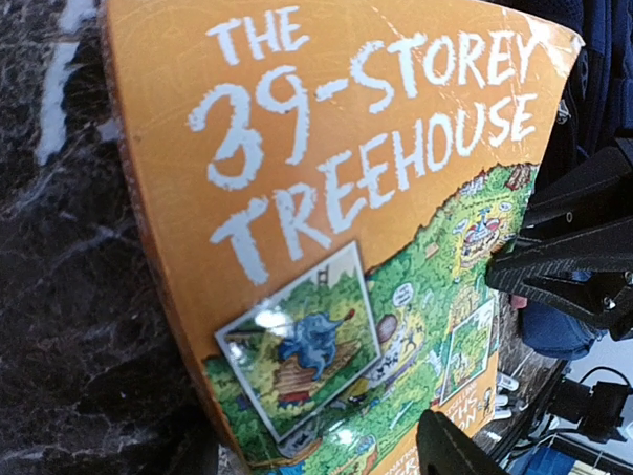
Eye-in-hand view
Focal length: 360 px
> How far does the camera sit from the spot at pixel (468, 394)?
approx. 0.150 m
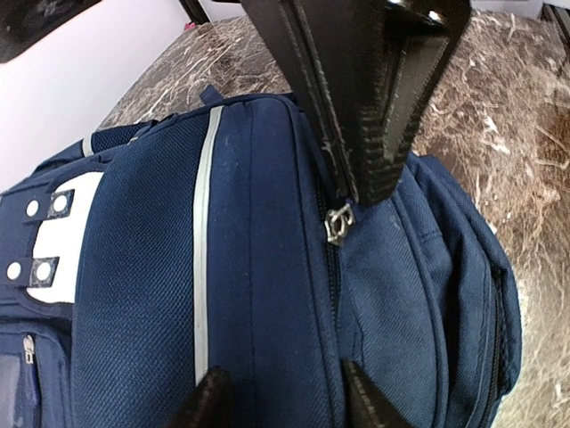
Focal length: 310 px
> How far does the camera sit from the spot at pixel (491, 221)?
approx. 0.182 m
